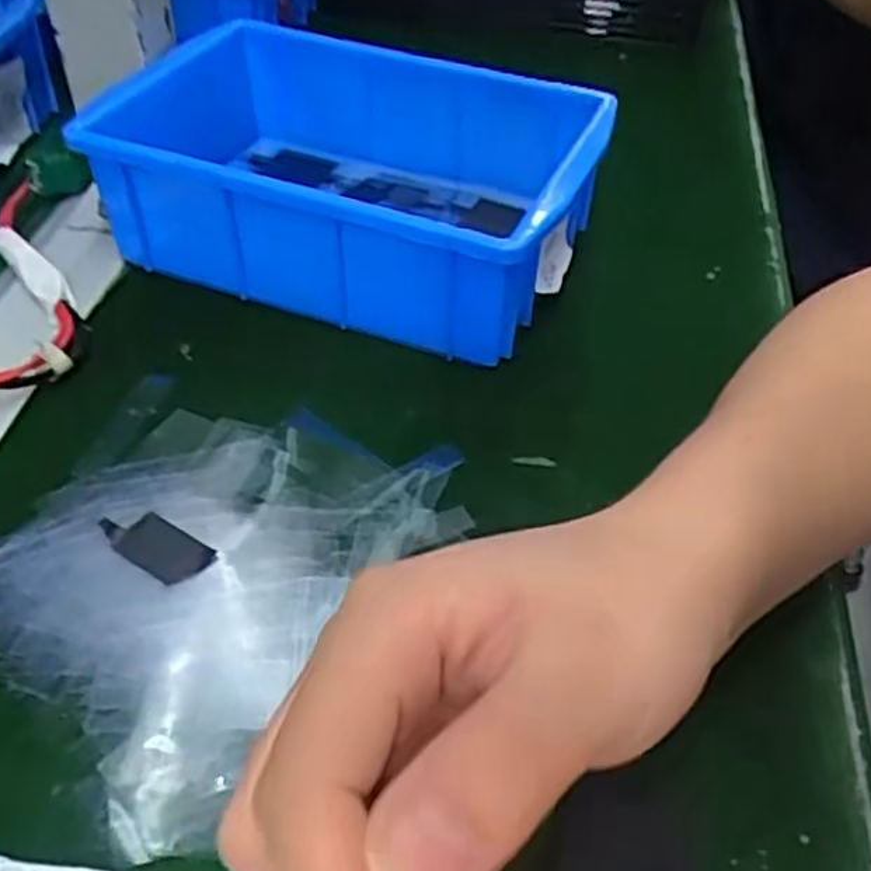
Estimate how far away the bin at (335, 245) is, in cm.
40.0
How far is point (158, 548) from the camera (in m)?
0.291
